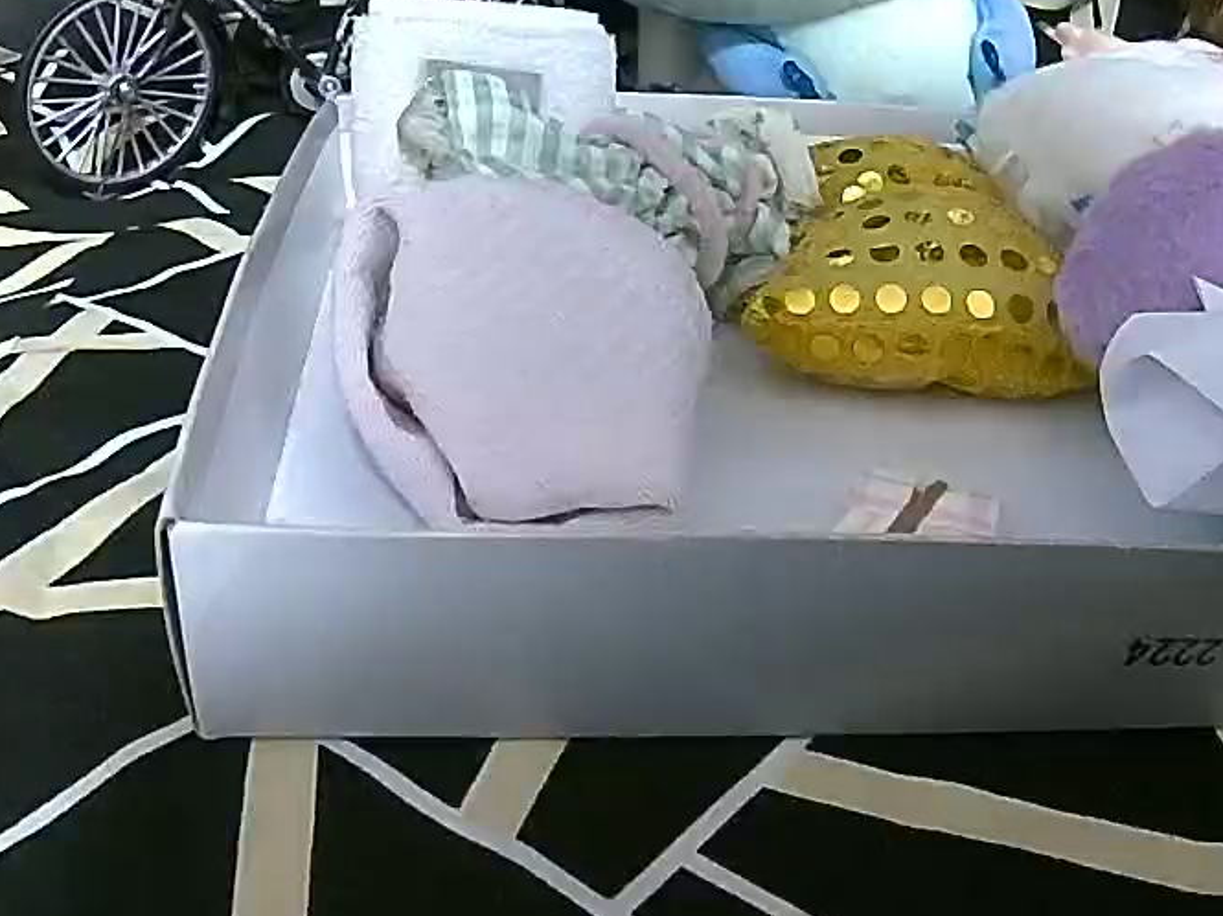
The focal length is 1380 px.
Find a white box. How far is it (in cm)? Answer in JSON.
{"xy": [891, 646], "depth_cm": 18.1}
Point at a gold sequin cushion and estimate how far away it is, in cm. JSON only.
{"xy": [905, 297], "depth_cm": 25.7}
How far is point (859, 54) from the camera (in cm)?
35.7
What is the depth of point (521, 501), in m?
0.216
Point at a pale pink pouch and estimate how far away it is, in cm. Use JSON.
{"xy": [523, 350], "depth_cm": 21.5}
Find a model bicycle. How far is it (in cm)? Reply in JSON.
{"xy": [227, 21], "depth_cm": 39.6}
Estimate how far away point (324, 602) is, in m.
0.176
